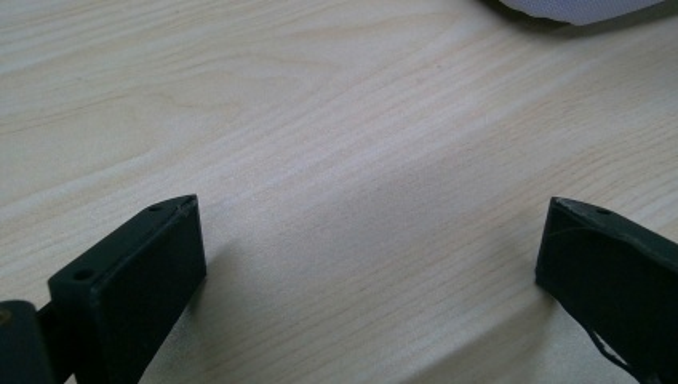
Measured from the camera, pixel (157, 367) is 4 inches away.
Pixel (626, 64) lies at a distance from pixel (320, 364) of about 6 inches.
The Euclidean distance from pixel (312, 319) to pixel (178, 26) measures 5 inches.
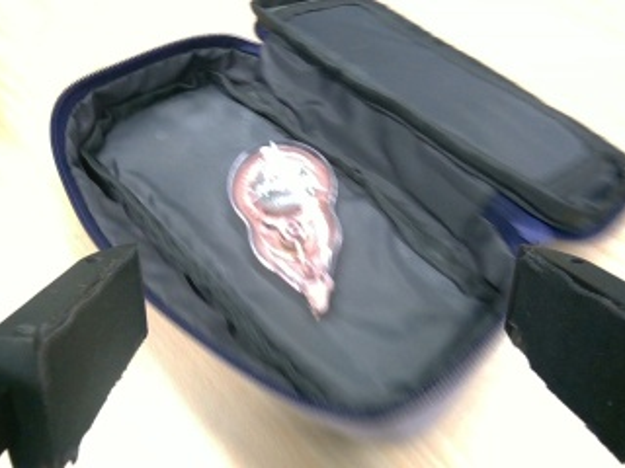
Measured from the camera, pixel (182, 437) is 7 inches away.
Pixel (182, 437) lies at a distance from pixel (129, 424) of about 1 inch.
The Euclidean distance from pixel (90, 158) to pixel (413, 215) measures 7 inches.
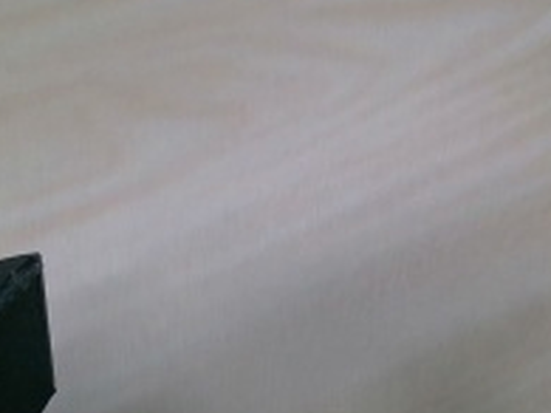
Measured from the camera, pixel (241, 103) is 6 inches away.
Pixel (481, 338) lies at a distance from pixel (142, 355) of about 3 inches.
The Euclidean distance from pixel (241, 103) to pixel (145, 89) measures 1 inch.
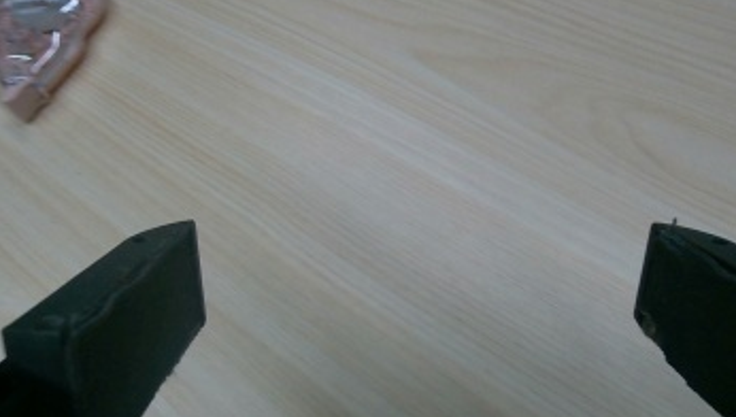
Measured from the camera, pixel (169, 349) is 3 inches away.
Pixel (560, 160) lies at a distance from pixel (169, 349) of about 6 inches.
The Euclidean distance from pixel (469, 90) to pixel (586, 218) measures 3 inches.
